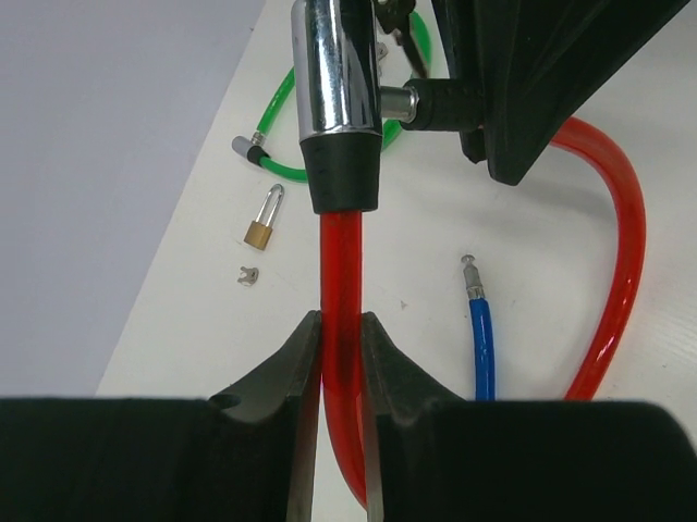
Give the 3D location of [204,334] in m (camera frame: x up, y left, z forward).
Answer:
(-0.080, 0.174, 0.500)

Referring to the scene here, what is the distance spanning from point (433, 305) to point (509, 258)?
0.06 meters

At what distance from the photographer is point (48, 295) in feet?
1.84

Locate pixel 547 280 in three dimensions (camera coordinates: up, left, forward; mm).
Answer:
(-8, -122, 263)

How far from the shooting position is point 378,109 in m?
0.12

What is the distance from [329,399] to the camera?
0.14 meters

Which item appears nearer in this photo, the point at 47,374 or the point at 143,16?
the point at 143,16

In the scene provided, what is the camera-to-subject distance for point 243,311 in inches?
18.07

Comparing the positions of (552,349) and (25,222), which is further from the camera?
(25,222)

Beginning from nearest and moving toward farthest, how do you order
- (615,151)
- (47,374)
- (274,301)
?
1. (615,151)
2. (274,301)
3. (47,374)

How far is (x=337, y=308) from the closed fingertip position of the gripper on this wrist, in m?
0.02

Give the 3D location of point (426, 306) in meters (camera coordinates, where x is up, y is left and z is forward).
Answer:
(-0.029, -0.056, 0.315)

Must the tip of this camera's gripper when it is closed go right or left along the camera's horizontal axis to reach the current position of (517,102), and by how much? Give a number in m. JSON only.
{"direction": "right", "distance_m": 0.056}

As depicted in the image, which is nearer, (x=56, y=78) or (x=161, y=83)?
(x=56, y=78)

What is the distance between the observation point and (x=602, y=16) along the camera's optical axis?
0.410 ft

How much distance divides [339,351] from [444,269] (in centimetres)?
19.7

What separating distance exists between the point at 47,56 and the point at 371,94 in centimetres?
52.0

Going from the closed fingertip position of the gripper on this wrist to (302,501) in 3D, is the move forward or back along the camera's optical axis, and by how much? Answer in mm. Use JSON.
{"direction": "back", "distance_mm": 71}

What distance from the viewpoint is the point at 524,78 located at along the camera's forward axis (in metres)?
0.13

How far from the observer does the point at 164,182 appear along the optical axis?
1.961ft

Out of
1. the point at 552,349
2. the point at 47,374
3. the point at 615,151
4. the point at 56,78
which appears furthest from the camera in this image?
the point at 47,374

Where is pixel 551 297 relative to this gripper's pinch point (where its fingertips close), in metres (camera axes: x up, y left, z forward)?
(0.000, -0.127, 0.110)

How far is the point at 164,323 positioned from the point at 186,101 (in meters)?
0.30

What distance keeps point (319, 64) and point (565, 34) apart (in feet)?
0.24

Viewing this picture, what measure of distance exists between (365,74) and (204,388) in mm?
445

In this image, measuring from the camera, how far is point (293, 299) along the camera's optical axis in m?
0.41

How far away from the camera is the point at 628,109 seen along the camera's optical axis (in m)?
0.25
